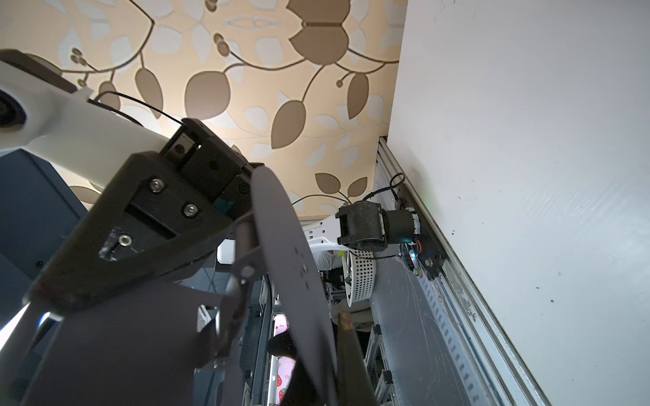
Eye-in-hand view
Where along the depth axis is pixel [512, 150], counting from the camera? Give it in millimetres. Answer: 234 millimetres.
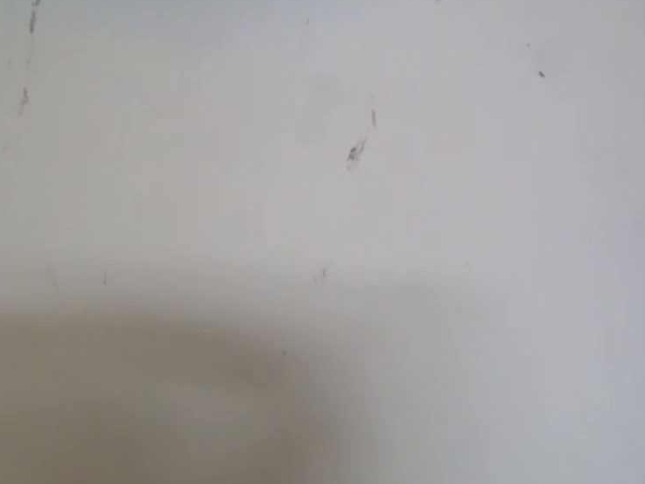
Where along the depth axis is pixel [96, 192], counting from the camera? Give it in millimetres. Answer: 150 millimetres.
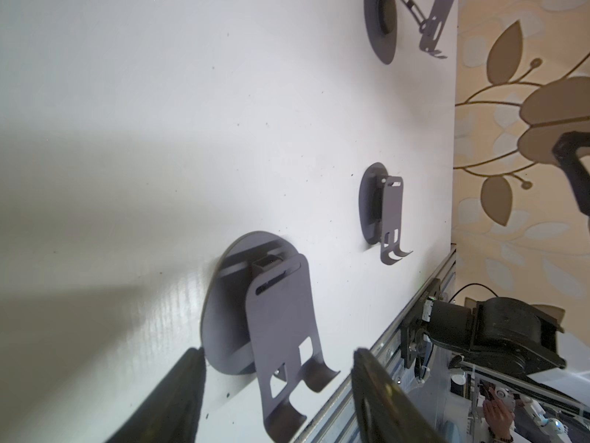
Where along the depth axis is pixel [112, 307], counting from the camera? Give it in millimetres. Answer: 100 millimetres.
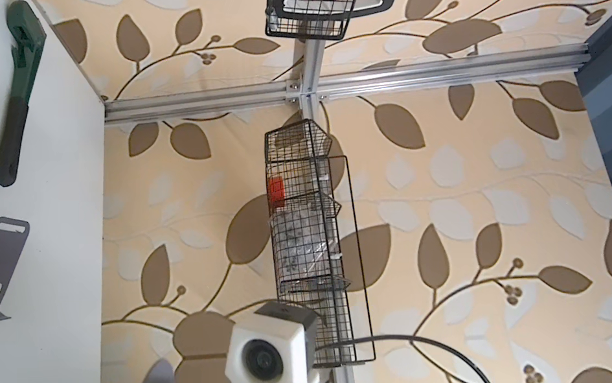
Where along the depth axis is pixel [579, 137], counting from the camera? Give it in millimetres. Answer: 949 millimetres.
